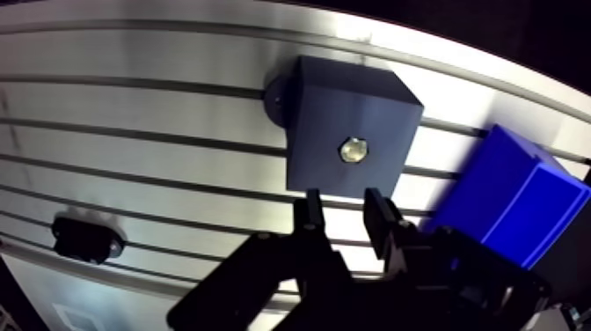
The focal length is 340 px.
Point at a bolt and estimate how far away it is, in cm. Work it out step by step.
Position in the image: (353, 147)
Edges: (339, 150), (367, 150)
Size in the image = 367 − 339 = 28 px
Actual size ≈ 1.7 cm
Depth = focal length × actual size / size in the image = 340 × 1.7 / 28 = 20.6 cm
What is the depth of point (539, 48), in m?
1.044
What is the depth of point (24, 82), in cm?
25.0
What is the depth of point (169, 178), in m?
0.307
